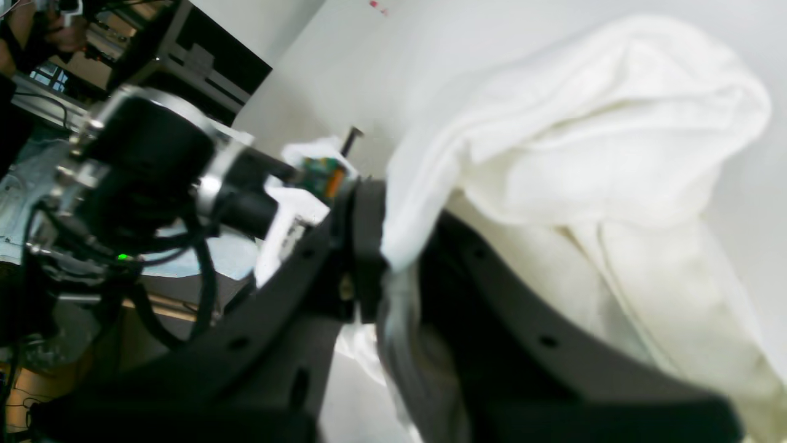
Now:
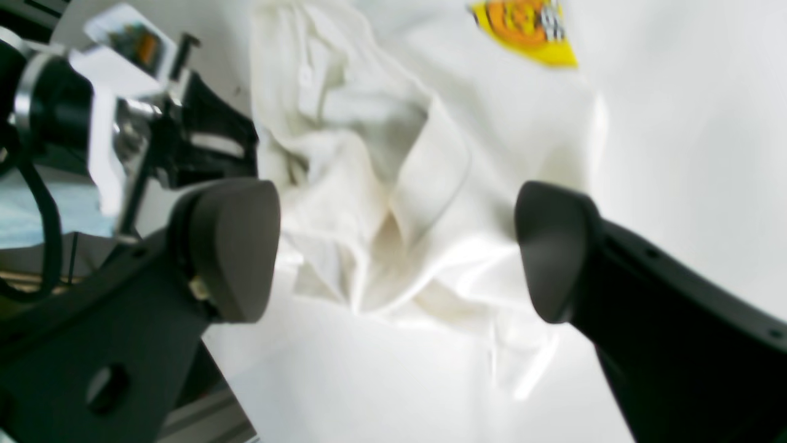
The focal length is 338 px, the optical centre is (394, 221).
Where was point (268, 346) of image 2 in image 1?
[351, 426]
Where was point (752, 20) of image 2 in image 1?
out of view
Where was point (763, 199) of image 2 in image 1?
out of view
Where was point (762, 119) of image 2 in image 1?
out of view
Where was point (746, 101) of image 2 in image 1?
out of view
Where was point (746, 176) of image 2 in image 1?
out of view
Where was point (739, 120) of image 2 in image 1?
out of view
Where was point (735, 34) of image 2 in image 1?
out of view
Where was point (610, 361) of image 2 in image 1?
on the gripper
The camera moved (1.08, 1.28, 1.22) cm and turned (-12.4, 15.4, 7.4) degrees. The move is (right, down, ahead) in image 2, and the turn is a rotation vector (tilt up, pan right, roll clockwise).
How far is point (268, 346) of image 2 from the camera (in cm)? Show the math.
Match in image 1: (351, 426)
Lens distortion: small
Corrected for the turn = (351, 426) rotated by (12.4, -15.4, -7.4) degrees = (285, 354)
Parallax in x = 285 - 268 = 17 px
Pixels from centre = 285 - 394 = -109 px
Depth = (focal length · move right - pixels from centre · move ahead) / parallax = (338 · 1.08 - (-109) · 1.22) / 17 = (365.04 - (-132.98)) / 17 = 498.02 / 17 = 29.3 cm
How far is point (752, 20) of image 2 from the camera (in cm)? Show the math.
Match in image 1: out of view, so can't triangulate
Depth ≈ 19.2 cm
